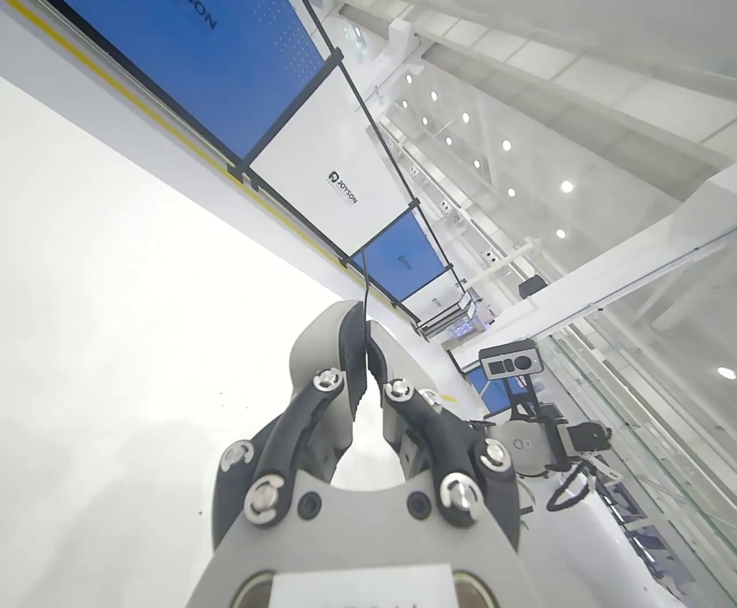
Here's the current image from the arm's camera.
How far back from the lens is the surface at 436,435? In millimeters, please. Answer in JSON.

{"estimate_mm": 74}

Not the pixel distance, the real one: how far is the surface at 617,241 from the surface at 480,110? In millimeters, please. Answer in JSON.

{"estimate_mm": 2902}

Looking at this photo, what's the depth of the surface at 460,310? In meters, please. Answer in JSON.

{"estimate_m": 3.727}

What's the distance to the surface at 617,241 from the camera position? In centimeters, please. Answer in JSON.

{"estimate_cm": 330.1}

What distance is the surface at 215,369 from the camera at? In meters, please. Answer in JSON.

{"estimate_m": 0.252}

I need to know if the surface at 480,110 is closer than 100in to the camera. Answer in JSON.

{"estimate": false}

